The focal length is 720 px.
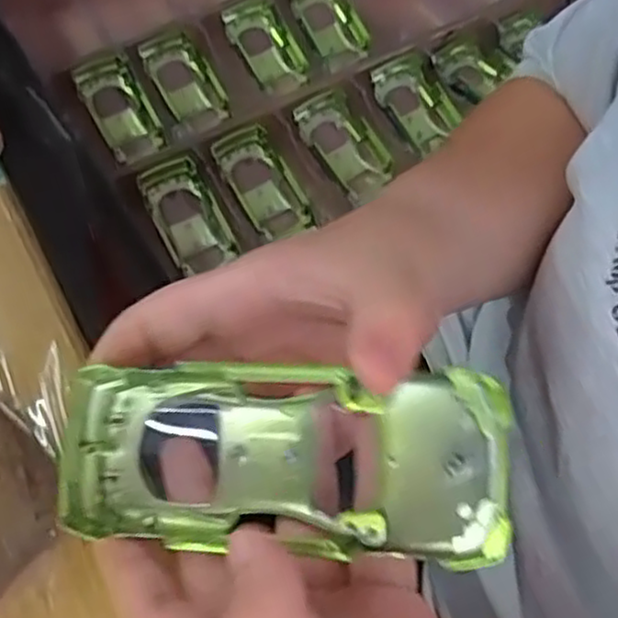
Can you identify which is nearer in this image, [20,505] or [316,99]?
[20,505]

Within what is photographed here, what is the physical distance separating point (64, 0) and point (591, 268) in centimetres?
70.1

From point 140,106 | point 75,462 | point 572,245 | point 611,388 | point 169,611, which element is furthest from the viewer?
point 140,106

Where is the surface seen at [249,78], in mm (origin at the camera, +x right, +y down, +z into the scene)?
(-59, -226, 717)

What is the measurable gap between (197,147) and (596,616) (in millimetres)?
483

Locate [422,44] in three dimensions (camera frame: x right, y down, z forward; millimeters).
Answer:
(109, -254, 705)

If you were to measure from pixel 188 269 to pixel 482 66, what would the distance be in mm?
359

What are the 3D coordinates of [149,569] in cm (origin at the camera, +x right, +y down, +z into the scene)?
(-4.7, 7.7, 21.2)

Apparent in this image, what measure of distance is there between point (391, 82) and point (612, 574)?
53.6 cm

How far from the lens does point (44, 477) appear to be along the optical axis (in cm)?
24.6

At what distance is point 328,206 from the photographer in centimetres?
68.4

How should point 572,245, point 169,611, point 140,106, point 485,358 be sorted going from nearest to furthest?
point 169,611
point 572,245
point 485,358
point 140,106

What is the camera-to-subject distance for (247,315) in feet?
0.816

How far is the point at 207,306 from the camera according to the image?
0.809 ft

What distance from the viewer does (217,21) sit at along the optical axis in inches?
28.85

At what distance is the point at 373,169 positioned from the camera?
66.7 cm

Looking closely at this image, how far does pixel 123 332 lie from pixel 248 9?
22.66 inches

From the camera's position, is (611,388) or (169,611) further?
(611,388)

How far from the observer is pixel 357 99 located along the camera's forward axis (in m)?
0.663

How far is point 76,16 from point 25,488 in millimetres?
706

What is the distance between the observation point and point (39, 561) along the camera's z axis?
9.08 inches

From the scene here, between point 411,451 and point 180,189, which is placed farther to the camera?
point 180,189

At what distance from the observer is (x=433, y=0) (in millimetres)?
866
